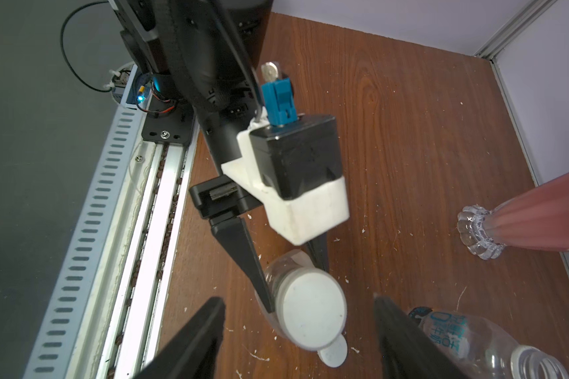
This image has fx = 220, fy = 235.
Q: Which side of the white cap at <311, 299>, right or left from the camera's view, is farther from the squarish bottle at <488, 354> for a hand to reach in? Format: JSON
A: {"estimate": "left"}
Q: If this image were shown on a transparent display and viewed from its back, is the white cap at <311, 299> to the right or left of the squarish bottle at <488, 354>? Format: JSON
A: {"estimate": "right"}
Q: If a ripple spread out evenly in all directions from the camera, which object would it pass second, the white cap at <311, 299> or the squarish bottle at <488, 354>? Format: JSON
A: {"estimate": "the squarish bottle"}
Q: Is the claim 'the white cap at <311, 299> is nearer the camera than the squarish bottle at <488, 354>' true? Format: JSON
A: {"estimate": "yes"}
